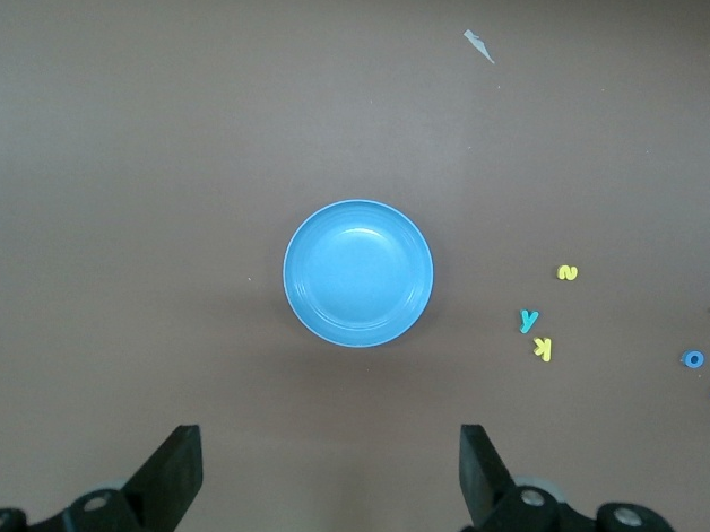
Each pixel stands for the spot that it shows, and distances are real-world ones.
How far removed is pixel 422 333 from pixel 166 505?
0.51 meters

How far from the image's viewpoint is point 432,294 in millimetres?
603

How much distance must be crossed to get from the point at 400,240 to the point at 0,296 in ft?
1.89

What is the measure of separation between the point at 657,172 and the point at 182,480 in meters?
0.66

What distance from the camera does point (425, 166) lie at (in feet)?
1.91

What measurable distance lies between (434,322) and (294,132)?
32.0 centimetres

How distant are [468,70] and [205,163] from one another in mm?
368

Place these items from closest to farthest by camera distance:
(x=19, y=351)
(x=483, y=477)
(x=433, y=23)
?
(x=483, y=477) < (x=433, y=23) < (x=19, y=351)

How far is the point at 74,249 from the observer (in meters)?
0.61

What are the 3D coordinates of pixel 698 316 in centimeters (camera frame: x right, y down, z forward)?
(47.4, 7.0, 59.4)

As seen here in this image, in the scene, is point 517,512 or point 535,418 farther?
point 535,418

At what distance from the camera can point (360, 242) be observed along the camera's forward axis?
1.946 feet

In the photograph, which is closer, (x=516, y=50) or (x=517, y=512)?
(x=517, y=512)

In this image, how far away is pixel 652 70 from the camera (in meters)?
0.56

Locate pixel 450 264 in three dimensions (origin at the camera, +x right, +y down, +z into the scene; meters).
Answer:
(0.130, -0.002, 0.597)

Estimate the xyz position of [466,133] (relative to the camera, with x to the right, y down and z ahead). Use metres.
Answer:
(0.146, -0.174, 0.575)

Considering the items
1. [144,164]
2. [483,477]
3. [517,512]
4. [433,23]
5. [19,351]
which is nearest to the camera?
[517,512]

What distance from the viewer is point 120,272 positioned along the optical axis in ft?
2.02

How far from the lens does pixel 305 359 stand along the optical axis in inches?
24.48

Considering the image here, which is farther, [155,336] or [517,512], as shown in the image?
[155,336]

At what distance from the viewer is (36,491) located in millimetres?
664

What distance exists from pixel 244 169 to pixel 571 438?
59.7 centimetres

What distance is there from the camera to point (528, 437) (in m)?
0.62
